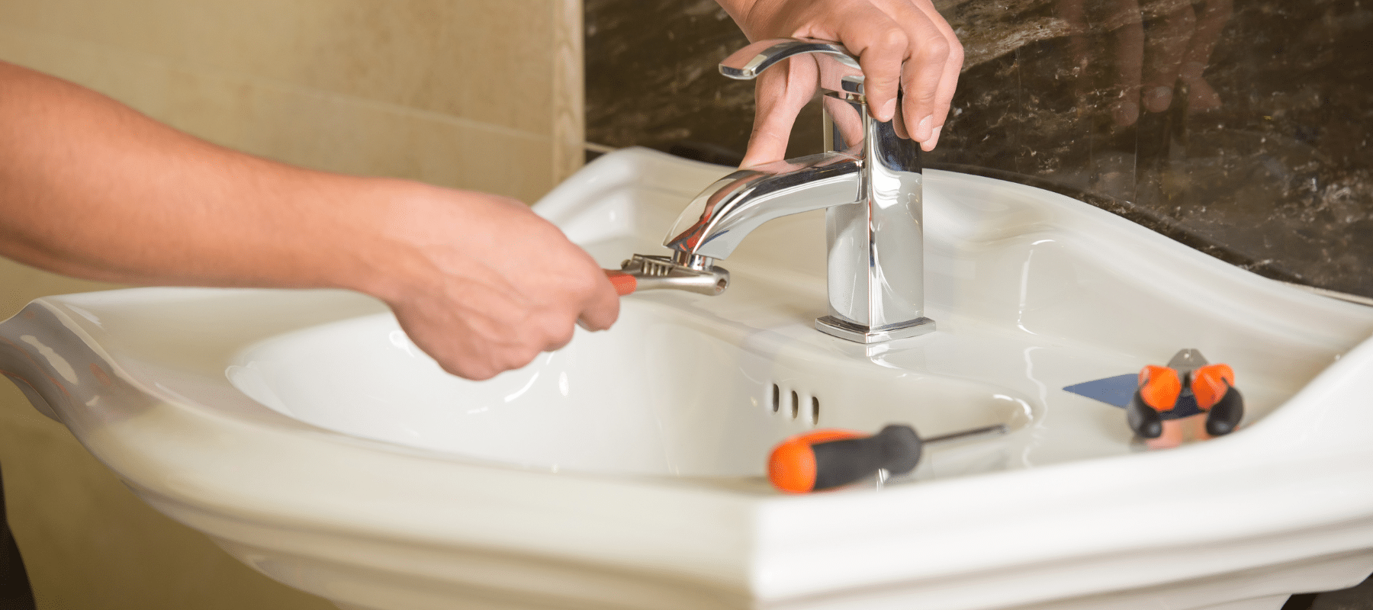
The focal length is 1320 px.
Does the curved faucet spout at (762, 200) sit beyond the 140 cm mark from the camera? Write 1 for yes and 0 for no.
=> 0
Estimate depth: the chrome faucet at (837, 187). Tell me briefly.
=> Roughly 61.8 cm from the viewpoint.
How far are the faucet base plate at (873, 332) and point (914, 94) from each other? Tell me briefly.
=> 11.7 cm or so.
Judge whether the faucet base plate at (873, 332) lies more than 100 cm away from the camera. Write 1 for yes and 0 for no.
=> 0
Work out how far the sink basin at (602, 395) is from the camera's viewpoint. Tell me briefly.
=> The camera is 74.9 cm from the sink basin at (602, 395).
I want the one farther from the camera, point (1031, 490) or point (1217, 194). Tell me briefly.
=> Point (1217, 194) is deeper.
